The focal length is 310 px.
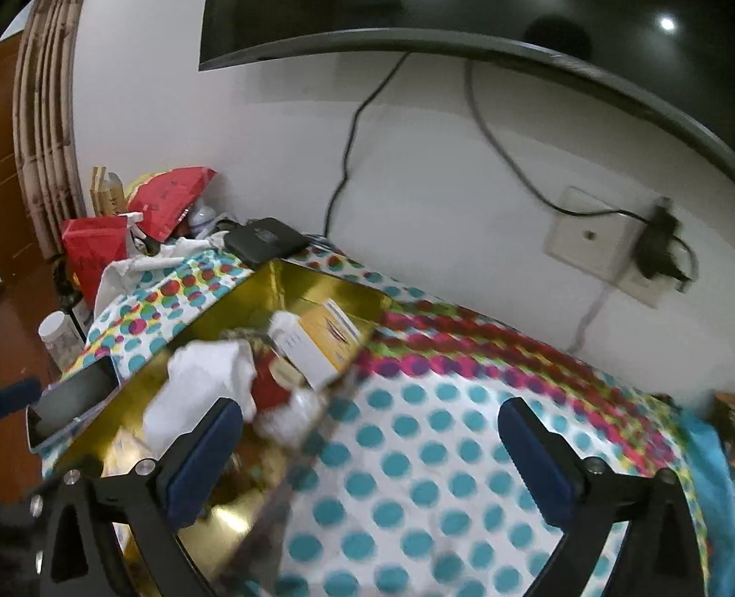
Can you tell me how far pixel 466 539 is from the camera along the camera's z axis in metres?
0.173

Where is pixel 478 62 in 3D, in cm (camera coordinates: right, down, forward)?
(12.3, -26.5, 25.4)

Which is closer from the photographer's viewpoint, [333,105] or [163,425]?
[163,425]

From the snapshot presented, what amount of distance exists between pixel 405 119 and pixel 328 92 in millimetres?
126

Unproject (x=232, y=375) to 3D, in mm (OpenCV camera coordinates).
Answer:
(-84, 47, 175)

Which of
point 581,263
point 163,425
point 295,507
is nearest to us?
point 163,425

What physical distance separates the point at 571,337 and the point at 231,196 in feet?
2.127

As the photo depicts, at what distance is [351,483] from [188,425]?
134 millimetres

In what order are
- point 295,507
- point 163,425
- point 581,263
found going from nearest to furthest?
point 163,425 < point 295,507 < point 581,263

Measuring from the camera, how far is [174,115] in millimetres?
537

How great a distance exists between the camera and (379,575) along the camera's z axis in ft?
0.494

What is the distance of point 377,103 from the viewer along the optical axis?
0.344 meters

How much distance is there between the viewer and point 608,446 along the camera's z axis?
230 mm

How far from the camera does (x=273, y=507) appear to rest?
0.542 ft

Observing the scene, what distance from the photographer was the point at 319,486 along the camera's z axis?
0.673 feet

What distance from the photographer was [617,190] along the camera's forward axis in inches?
9.32

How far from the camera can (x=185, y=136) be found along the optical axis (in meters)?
0.553

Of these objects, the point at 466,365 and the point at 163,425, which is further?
the point at 466,365

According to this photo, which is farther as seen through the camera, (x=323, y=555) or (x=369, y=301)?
(x=369, y=301)

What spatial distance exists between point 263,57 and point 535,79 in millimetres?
326

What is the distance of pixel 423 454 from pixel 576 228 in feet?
0.946

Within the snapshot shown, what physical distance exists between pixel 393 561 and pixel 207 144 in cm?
72.8

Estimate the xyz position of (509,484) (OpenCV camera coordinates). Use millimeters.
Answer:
(123, 158, 210)
